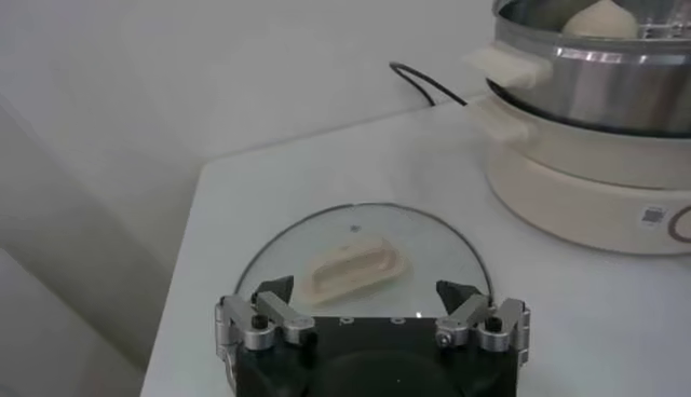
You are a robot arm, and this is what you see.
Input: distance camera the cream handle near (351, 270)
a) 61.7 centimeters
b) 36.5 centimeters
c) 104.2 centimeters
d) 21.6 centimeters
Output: b) 36.5 centimeters
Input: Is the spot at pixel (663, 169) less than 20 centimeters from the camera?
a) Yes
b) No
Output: b) No
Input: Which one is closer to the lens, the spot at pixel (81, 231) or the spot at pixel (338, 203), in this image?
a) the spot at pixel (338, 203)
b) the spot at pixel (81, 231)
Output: a) the spot at pixel (338, 203)
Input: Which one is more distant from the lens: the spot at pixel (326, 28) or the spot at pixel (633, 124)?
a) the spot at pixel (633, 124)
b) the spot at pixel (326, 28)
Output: b) the spot at pixel (326, 28)
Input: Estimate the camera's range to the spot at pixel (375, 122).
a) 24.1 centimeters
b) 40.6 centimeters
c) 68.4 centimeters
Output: c) 68.4 centimeters
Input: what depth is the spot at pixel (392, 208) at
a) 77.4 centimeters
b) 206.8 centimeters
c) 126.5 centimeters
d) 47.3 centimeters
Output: d) 47.3 centimeters
